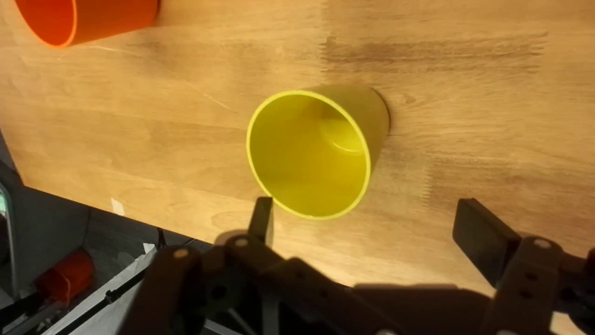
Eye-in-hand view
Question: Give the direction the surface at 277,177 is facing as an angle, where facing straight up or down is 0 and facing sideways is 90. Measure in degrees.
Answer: 86

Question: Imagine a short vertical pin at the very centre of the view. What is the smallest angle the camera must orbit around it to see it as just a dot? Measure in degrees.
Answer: 37

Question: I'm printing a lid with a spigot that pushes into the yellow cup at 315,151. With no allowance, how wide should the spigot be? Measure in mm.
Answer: 74

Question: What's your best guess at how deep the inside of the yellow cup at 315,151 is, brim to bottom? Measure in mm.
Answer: 82

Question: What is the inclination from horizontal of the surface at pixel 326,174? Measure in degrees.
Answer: 84

